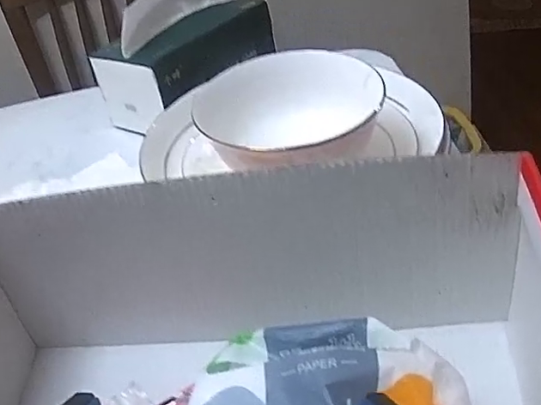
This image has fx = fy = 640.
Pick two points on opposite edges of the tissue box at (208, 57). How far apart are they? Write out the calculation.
Physical span: about 16.1 cm
Opposite edges: (105, 97), (272, 33)
Apparent span = sqrt((272 - 105)^2 + (97 - 33)^2) = 179 px
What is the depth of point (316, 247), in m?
0.302
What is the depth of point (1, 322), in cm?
33.7
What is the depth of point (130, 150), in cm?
53.4
